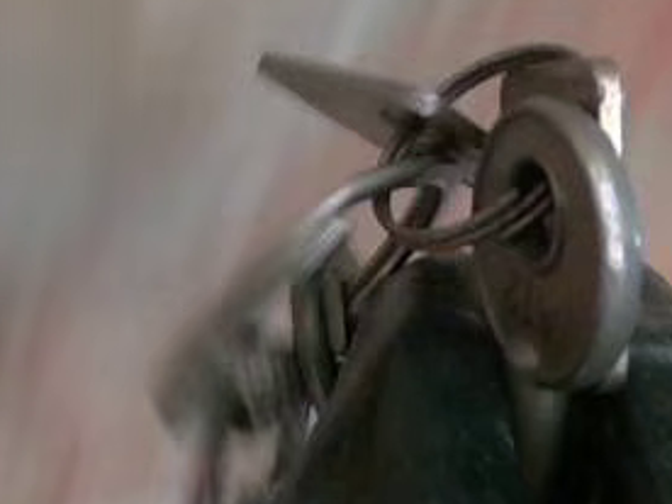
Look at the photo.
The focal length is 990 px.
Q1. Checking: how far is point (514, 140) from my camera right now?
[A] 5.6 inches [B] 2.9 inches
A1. [B] 2.9 inches

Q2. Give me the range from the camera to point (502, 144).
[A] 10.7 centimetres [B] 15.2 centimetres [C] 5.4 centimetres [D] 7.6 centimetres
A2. [D] 7.6 centimetres

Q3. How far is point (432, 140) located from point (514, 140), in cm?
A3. 1.7 centimetres

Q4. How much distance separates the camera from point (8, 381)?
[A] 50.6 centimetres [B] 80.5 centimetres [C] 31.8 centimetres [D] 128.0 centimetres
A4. [C] 31.8 centimetres

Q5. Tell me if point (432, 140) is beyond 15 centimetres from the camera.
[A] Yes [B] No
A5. [B] No

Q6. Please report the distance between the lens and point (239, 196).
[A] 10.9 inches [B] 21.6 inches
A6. [A] 10.9 inches

